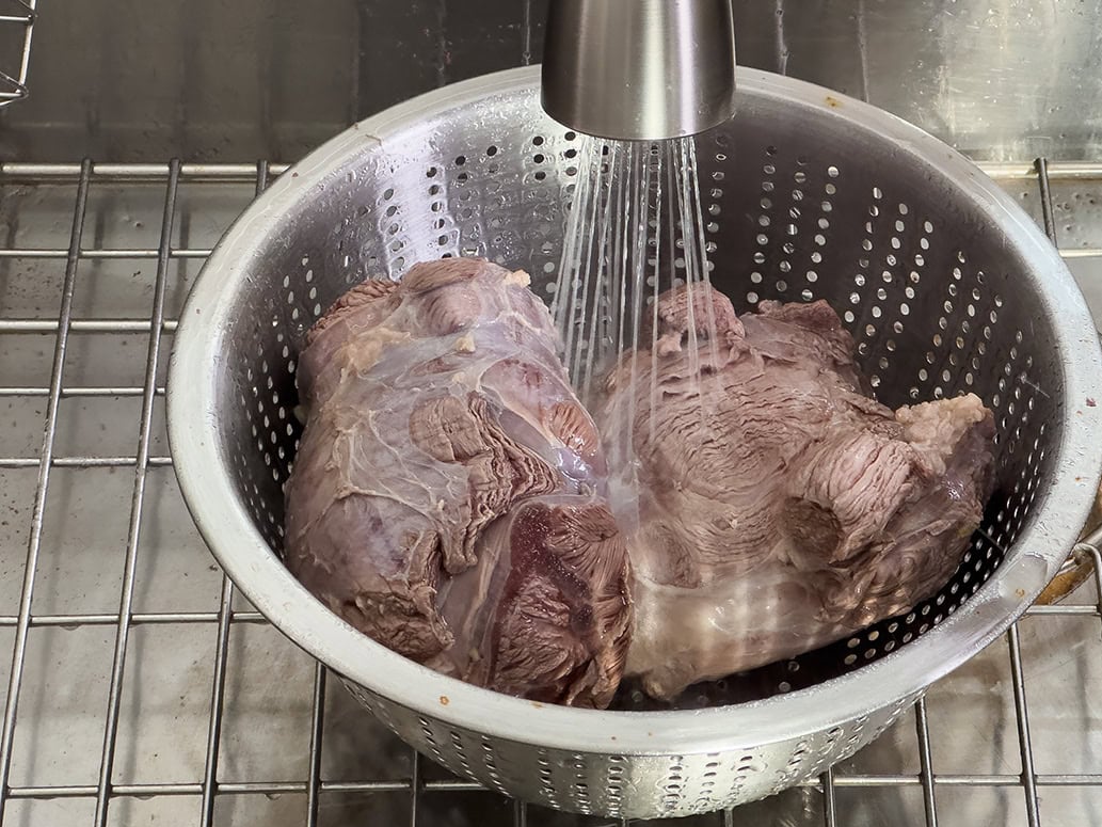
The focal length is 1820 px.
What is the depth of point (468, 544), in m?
0.533
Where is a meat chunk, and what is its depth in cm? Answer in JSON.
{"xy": [459, 486], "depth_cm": 53.7}
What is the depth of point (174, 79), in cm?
72.1
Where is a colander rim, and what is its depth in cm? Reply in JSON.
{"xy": [627, 726], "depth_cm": 46.6}
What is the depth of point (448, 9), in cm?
69.5
